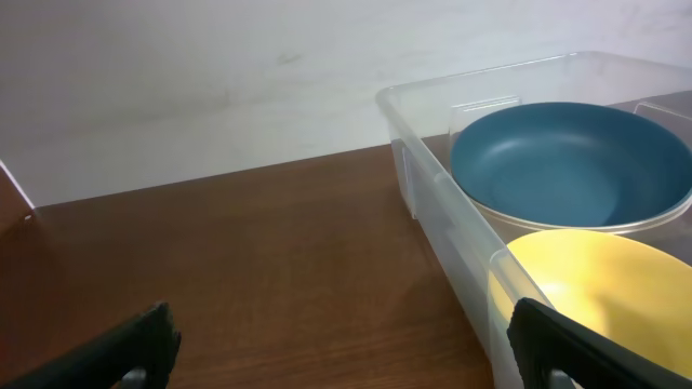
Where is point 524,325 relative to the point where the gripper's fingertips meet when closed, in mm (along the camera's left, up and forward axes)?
(-46, 0, -6)

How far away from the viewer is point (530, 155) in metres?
0.411

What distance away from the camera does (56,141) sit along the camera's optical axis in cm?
58.3

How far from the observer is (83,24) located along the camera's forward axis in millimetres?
505

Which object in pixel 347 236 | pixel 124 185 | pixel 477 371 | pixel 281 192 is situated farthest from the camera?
pixel 124 185

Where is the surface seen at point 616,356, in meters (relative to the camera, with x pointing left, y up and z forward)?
(-0.049, -0.029, 0.063)

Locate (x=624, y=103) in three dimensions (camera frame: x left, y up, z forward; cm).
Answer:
(-31.2, 10.4, 39.1)

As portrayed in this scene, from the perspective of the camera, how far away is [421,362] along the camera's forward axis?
0.264 metres

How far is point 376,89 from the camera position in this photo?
1.909 feet

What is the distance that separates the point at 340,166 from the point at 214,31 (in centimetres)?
27.8

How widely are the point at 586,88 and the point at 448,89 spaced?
0.560 feet

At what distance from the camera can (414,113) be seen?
0.439 m

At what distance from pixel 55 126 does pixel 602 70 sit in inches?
31.44

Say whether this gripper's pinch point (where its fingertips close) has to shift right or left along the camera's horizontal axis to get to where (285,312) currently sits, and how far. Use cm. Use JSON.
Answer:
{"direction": "left", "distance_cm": 5.7}

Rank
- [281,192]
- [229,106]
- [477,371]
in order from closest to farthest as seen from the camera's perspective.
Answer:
[477,371] < [281,192] < [229,106]

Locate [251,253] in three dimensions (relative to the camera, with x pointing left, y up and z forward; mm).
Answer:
(114, -69, 417)

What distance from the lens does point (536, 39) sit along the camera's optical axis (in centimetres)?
56.3

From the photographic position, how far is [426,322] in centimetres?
29.5

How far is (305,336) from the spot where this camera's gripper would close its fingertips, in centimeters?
22.8

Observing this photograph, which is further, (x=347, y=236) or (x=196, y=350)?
(x=347, y=236)

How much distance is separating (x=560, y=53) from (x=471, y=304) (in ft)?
1.633

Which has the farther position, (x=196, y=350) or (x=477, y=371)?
(x=196, y=350)

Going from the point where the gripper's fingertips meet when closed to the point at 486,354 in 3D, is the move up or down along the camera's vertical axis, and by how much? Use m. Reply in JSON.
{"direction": "down", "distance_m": 0.086}

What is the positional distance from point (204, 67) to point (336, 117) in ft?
0.727

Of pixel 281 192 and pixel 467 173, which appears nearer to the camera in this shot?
pixel 467 173

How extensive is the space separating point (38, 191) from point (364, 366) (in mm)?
685

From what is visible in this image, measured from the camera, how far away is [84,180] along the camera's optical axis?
62.1 centimetres
